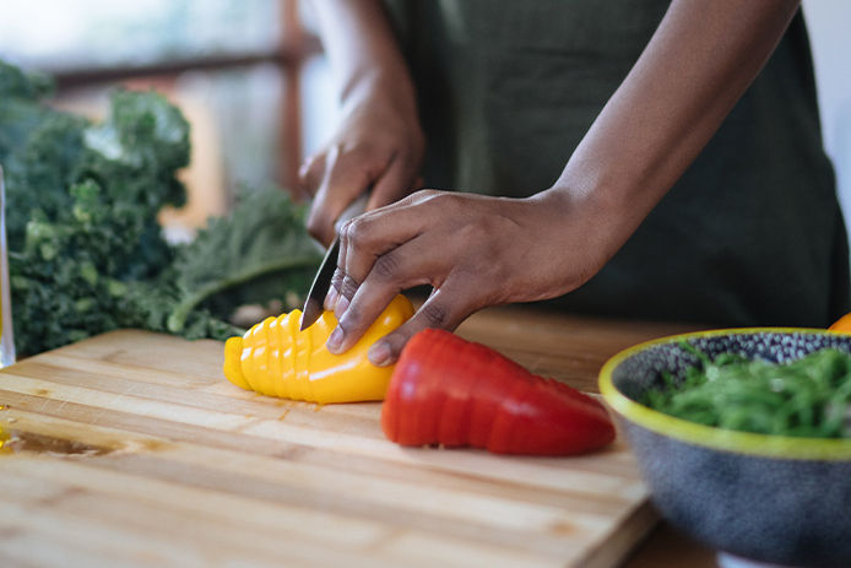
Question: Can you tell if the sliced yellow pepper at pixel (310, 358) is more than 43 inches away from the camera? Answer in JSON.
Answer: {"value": false}

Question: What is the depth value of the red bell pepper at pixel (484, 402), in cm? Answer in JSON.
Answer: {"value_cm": 65.1}

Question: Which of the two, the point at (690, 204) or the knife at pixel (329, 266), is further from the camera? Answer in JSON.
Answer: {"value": "point at (690, 204)"}

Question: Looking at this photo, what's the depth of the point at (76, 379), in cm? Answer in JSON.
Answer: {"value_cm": 77.2}

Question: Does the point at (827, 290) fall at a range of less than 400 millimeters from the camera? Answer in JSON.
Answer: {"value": false}

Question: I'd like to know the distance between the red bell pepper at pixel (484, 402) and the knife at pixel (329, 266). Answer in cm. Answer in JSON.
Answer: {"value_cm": 15.5}

